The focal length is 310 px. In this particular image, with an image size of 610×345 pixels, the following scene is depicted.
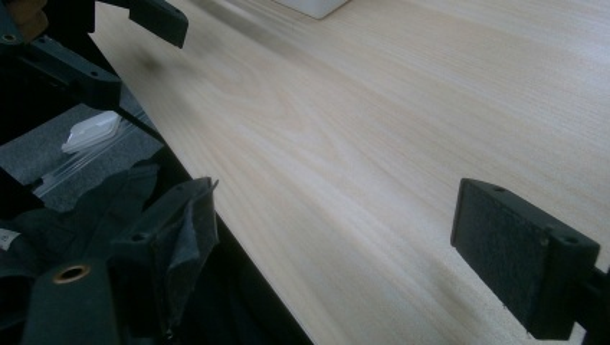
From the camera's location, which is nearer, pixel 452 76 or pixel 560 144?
pixel 560 144

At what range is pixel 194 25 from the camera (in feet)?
0.910

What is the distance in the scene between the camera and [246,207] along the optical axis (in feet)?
0.514

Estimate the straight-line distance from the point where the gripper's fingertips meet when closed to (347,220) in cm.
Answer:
3.3

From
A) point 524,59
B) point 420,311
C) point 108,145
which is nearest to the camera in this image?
point 420,311

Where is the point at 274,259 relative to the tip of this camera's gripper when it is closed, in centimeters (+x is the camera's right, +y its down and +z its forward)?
(-2.2, 3.2, 2.5)

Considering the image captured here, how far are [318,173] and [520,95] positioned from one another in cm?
10.7

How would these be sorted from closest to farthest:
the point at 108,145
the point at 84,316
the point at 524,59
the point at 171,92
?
the point at 84,316
the point at 524,59
the point at 171,92
the point at 108,145

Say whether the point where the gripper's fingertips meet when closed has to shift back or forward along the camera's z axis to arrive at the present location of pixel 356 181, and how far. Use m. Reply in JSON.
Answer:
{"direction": "forward", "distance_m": 0.037}

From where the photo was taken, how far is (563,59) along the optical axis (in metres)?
0.160

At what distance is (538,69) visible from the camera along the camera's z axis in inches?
6.32

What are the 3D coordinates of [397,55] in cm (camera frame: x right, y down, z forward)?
(5.8, -7.2, 19.3)

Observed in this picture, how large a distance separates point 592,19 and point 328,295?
0.670ft

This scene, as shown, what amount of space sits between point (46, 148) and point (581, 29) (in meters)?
1.769

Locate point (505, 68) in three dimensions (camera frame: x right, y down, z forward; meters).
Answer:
(0.108, -0.056, 0.166)

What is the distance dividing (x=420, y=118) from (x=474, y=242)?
0.088m

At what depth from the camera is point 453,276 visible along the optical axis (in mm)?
116

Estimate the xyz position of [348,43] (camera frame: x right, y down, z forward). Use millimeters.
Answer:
(30, -87, 210)

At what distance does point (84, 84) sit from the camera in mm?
157

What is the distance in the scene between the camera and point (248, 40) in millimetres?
242

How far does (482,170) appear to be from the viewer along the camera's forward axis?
5.40 inches

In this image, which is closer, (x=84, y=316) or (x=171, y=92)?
(x=84, y=316)

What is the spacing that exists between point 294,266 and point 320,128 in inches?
3.05

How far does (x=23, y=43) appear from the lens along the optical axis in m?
0.150

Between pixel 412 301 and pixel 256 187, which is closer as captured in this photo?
pixel 412 301

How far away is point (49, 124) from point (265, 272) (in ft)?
5.966

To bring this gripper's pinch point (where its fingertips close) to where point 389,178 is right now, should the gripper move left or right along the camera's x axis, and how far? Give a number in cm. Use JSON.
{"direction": "right", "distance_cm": 3.1}
